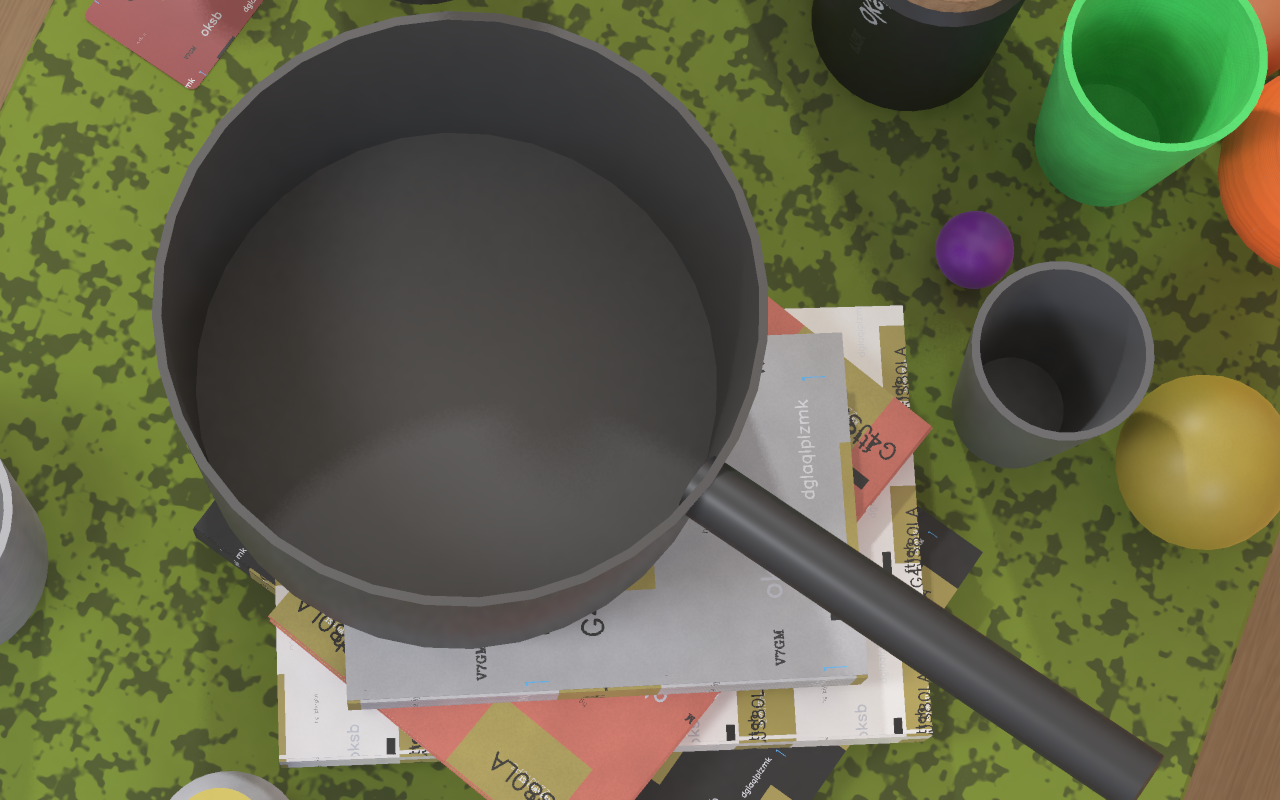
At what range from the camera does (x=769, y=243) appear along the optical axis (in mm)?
1166

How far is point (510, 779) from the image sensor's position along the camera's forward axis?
1.06 meters

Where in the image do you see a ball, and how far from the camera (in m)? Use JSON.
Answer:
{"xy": [974, 249], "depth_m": 1.140}

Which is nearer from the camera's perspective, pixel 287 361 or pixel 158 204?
pixel 287 361

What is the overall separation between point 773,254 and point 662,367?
0.11 m

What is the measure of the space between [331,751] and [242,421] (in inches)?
4.88

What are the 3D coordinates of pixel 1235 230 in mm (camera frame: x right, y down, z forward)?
(233, -66, 1156)

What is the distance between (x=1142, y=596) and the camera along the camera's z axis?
3.756 ft

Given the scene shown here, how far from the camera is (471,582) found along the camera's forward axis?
3.446 feet

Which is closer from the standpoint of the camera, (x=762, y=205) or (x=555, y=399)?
(x=555, y=399)

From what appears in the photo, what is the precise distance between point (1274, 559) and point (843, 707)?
31.86 inches

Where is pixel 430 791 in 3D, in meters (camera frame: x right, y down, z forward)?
(-0.079, 0.147, 1.108)

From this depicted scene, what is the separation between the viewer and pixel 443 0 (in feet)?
3.86

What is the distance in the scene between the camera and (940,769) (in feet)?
3.69

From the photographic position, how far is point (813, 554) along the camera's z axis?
0.94 m

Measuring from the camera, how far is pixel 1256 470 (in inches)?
43.06

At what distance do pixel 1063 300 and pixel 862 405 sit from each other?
8.4cm
